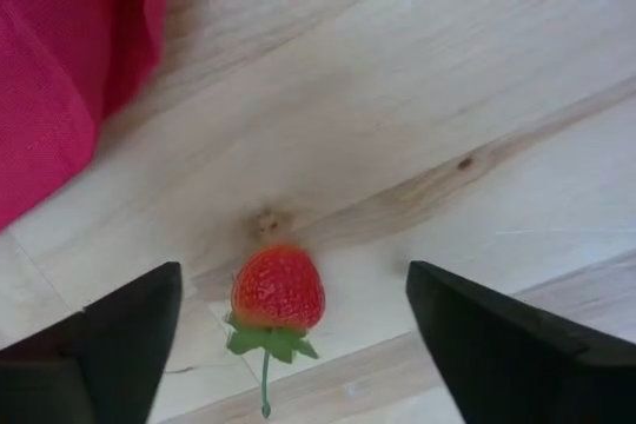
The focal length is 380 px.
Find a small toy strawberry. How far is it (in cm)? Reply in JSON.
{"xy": [277, 292], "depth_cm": 10.1}
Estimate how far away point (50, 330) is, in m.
0.067
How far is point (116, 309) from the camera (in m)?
0.076
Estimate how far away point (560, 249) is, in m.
0.108
